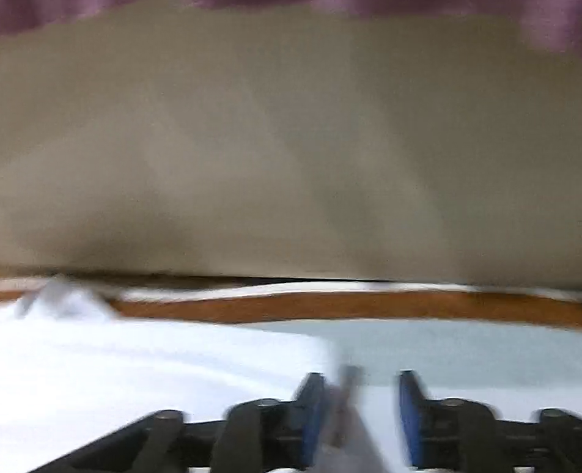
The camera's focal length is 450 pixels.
depth order the surface at column 377, row 118 vs the surface at column 158, row 175 - farther: The surface at column 158, row 175
true distance the surface at column 266, row 50 to the surface at column 158, row 175: 82 mm
the surface at column 125, row 405 camera depth: 199 mm
the surface at column 143, row 242–the surface at column 461, row 416 distance: 191 mm
